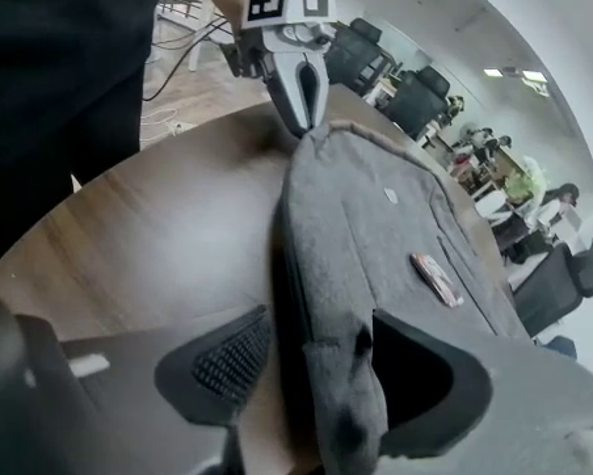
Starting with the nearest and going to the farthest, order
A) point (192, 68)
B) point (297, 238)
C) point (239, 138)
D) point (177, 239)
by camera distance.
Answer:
point (297, 238) < point (177, 239) < point (239, 138) < point (192, 68)

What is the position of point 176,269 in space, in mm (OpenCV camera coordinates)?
(-84, 24, 130)

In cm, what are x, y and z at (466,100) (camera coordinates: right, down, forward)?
(418.8, -332.3, 313.5)

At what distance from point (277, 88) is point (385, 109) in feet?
5.734

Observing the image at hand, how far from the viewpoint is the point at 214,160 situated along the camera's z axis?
0.611 feet

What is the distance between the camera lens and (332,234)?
12.5 cm

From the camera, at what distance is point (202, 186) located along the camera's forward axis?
168 millimetres

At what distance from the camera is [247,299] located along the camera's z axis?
0.468 ft

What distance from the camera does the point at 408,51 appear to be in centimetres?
310.5

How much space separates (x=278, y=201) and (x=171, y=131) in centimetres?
141.0

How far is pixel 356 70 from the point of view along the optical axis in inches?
55.70

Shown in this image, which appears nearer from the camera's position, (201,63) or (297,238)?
(297,238)

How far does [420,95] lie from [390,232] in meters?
1.885

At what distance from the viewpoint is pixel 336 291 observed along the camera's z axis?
0.355ft

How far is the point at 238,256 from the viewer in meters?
0.155

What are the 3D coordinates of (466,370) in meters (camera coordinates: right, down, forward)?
(0.045, 0.039, 0.039)

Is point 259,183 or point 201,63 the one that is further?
point 201,63

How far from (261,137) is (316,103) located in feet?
0.280

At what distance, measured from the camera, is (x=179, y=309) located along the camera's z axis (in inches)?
4.74

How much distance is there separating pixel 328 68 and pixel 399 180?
2029 millimetres

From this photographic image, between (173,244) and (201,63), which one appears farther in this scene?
(201,63)

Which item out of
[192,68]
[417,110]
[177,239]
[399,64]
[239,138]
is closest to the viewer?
[177,239]

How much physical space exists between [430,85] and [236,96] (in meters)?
1.810
